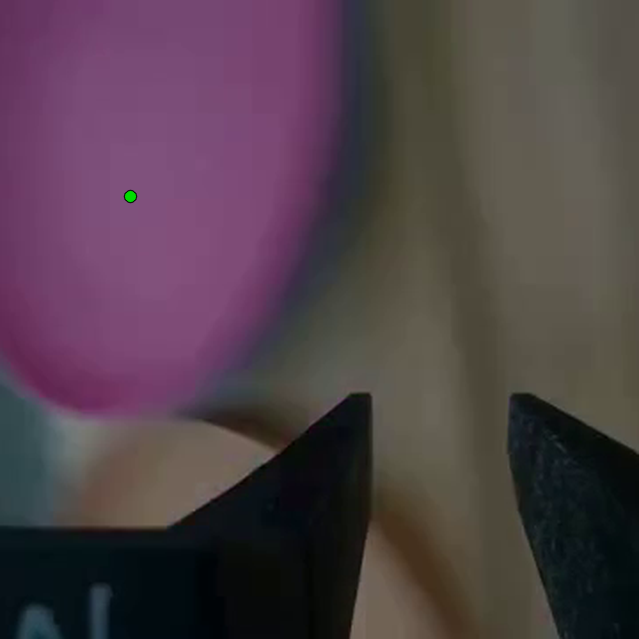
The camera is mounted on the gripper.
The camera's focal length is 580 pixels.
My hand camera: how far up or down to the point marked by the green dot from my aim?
29 mm up in the tool frame.
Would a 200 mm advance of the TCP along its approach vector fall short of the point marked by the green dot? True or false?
false
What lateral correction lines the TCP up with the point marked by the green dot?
106 mm left or so.
